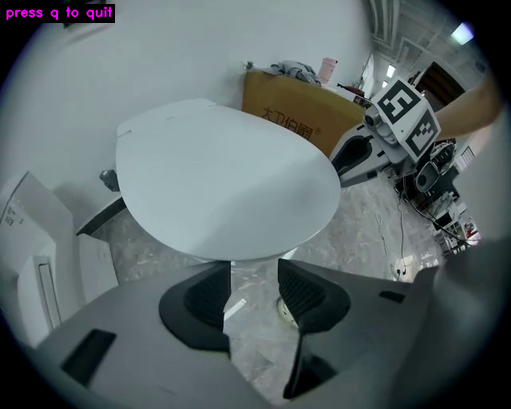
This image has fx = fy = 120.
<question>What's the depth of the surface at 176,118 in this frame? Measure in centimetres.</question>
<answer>28.9</answer>
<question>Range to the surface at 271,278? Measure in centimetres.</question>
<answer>52.8</answer>
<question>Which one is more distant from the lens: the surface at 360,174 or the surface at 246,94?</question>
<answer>surface at 246,94</answer>
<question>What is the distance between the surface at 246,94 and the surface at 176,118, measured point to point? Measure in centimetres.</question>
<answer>60.9</answer>
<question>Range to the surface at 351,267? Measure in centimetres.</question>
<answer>60.6</answer>
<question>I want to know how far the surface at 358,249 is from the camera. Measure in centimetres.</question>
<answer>67.7</answer>
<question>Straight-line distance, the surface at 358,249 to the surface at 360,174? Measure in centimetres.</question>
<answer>88.2</answer>
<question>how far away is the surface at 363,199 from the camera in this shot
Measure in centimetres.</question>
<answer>97.7</answer>
